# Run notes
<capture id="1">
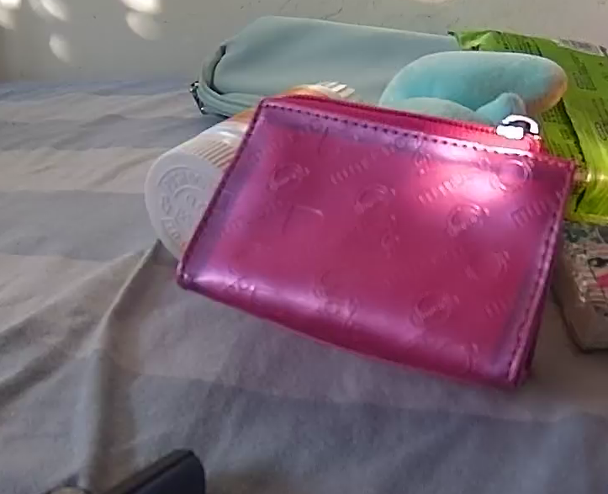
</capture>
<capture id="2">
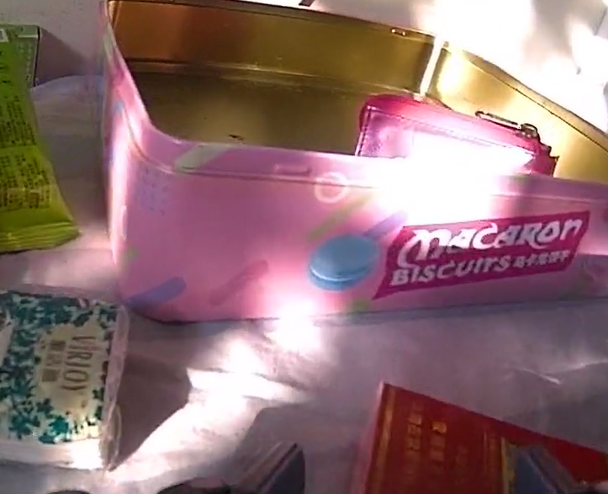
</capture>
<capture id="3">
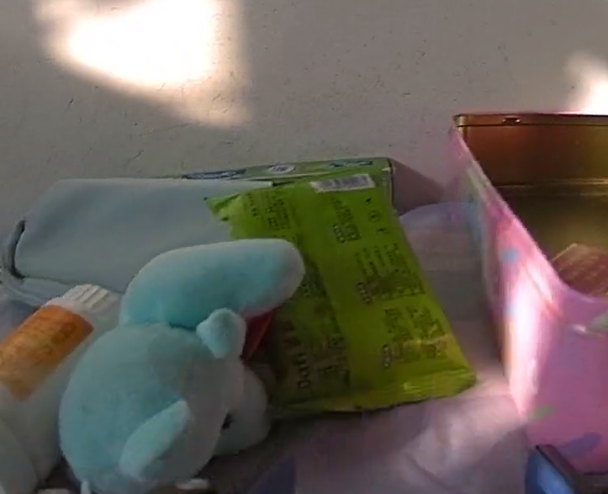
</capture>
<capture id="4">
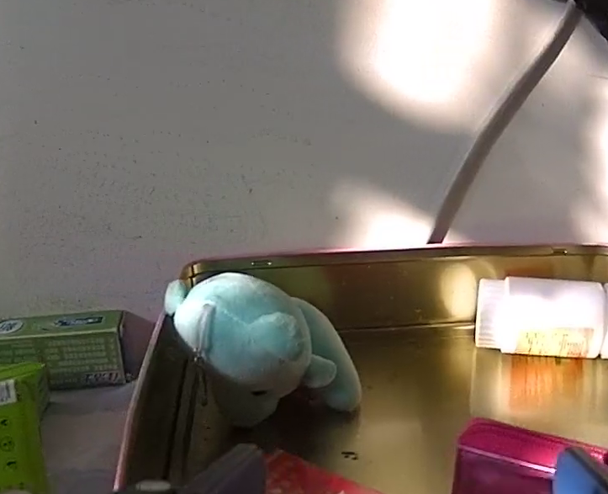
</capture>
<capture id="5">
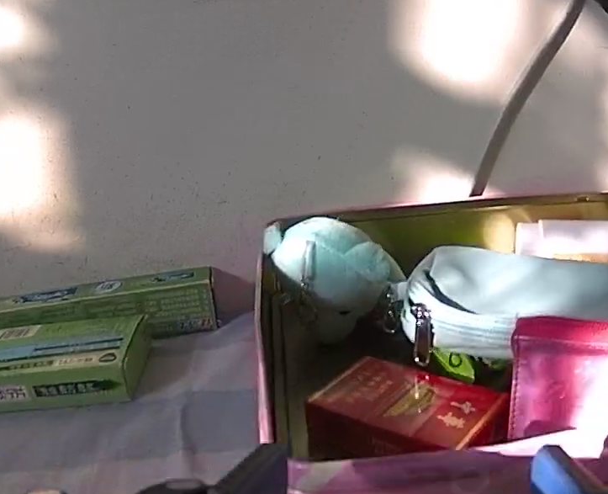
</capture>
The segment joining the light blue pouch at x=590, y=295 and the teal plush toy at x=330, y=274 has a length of 5.8 inches.
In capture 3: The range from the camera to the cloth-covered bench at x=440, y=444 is 8.9 inches.
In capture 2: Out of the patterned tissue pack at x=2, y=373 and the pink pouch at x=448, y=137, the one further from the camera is the pink pouch.
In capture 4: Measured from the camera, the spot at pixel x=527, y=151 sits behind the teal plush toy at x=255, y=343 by 4.9 inches.
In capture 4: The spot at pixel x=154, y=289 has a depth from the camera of 15.9 inches.
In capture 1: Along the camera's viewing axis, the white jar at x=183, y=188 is 8.7 inches out.
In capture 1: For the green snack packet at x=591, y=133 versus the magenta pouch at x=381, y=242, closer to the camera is the magenta pouch.
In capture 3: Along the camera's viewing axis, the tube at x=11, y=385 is 8.4 inches out.
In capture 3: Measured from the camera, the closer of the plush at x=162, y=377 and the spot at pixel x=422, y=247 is the plush at x=162, y=377.
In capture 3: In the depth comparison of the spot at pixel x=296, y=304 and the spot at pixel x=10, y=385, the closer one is the spot at pixel x=10, y=385.
